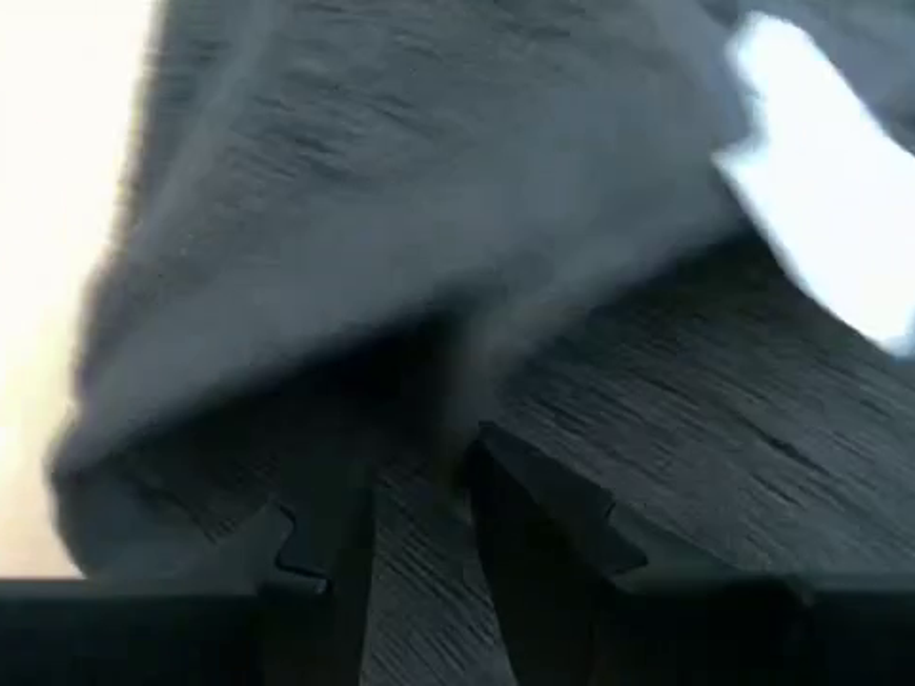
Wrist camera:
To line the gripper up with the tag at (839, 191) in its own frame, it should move 93 mm to the right and 40 mm up.
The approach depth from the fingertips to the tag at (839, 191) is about 44 mm.
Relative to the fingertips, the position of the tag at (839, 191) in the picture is higher.
